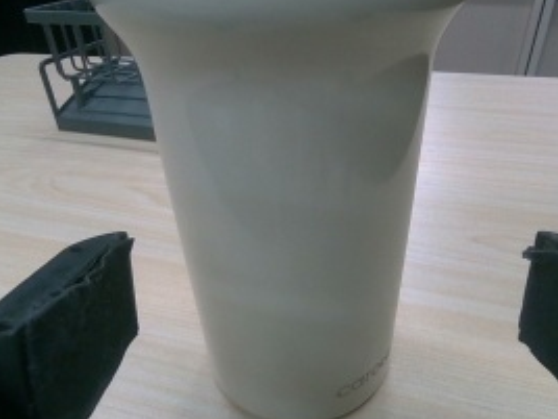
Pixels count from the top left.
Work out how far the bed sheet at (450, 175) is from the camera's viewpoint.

The camera can't see the bed sheet from here.

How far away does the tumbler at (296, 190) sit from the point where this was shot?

Roughly 11 centimetres

